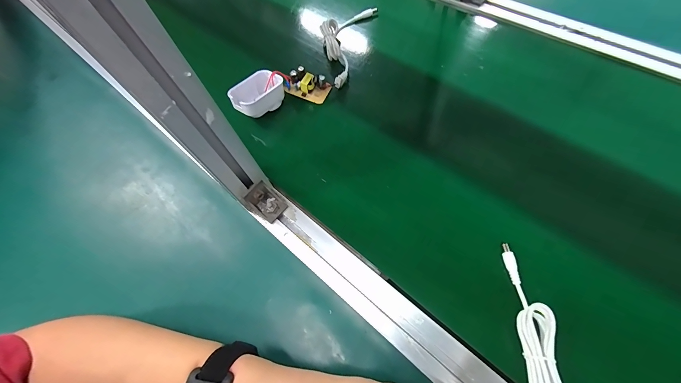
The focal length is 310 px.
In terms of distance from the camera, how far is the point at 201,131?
10.02 inches

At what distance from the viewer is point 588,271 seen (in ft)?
1.38

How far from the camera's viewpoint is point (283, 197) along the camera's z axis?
362mm

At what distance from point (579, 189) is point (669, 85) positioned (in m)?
0.16

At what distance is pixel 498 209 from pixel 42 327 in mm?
559

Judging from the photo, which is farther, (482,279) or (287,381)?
(482,279)

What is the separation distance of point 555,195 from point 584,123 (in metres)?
0.11

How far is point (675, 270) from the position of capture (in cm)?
35.9

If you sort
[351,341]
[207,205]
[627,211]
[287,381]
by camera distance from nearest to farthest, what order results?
[287,381]
[351,341]
[207,205]
[627,211]

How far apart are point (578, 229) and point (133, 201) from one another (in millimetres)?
607

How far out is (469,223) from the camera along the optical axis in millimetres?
500

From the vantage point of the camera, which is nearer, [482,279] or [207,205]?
[207,205]

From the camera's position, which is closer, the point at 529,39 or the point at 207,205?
the point at 207,205

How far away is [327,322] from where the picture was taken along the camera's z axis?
29.5cm

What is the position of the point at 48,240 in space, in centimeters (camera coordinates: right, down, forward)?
(-55.3, 9.2, 59.0)

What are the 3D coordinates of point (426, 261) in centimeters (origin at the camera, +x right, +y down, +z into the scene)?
(13.8, 11.2, 49.8)

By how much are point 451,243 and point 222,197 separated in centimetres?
35.2

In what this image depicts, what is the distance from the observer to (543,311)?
0.25 meters

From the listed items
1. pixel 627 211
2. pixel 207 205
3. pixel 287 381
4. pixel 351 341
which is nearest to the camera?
pixel 287 381

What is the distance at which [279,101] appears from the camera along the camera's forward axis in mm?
430

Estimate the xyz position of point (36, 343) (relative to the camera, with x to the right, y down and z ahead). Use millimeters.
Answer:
(-240, 120, 245)

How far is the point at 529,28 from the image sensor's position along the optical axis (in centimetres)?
45.3

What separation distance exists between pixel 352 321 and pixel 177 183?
27.1cm
